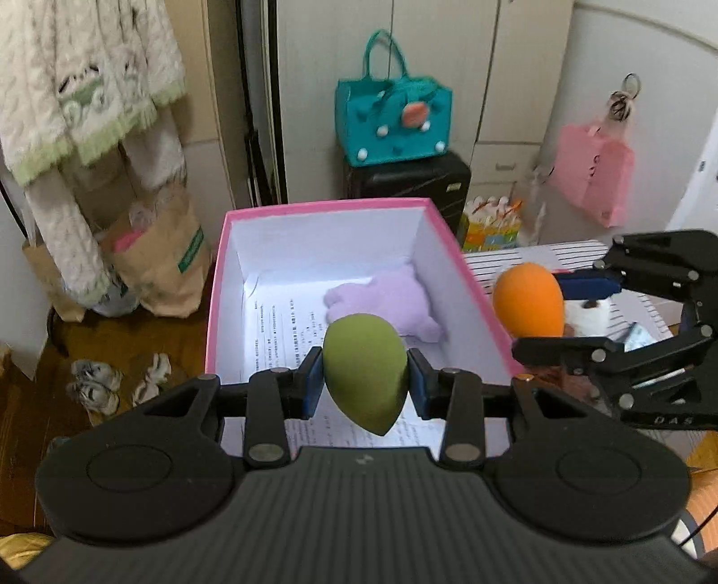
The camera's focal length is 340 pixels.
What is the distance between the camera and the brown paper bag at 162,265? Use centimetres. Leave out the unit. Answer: 81
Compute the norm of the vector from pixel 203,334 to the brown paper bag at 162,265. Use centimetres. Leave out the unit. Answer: 36
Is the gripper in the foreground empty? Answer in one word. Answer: No
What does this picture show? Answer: A black gripper holds a green rounded object in front of a pink-rimmed white box, with another black gripper holding an orange object at the right and bags, shoes and cabinets in the room behind.
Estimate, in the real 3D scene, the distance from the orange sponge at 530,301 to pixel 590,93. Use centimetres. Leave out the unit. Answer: 119
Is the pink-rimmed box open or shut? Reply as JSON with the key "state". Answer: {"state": "open"}
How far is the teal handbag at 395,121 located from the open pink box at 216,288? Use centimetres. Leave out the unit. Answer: 70
